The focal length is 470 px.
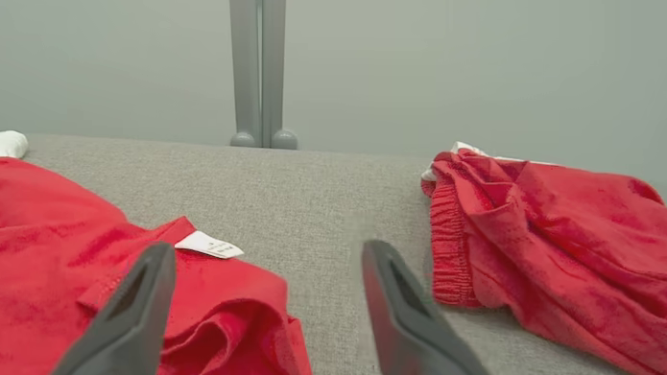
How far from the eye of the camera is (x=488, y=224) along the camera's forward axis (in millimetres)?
227

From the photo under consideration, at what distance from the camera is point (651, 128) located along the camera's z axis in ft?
2.124

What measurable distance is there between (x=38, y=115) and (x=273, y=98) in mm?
359

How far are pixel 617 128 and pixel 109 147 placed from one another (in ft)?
1.970

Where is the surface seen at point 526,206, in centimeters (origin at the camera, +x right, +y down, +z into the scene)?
(9.4, 1.0, 25.2)

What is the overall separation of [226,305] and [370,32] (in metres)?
0.489

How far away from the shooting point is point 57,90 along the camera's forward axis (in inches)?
24.94

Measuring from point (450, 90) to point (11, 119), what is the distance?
629mm

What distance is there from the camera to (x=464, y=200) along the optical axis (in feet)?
0.808

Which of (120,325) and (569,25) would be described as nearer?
(120,325)

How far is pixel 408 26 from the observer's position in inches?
23.04

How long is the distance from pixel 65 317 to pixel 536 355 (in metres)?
0.221

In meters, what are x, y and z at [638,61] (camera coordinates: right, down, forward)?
(0.339, -0.140, 0.593)

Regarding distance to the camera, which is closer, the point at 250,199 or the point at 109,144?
the point at 250,199

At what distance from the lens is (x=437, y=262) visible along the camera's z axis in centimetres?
25.1

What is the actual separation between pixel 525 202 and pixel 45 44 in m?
0.632

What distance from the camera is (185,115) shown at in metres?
0.663

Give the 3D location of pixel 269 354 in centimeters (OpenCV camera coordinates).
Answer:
(-2.4, 6.4, 17.6)

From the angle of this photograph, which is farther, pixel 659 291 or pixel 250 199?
pixel 250 199

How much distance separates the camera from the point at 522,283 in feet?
0.787

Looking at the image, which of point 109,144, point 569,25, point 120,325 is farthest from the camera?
point 569,25

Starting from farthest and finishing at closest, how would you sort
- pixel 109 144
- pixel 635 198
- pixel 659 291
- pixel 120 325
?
1. pixel 109 144
2. pixel 635 198
3. pixel 659 291
4. pixel 120 325

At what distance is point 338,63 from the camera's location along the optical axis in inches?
24.18
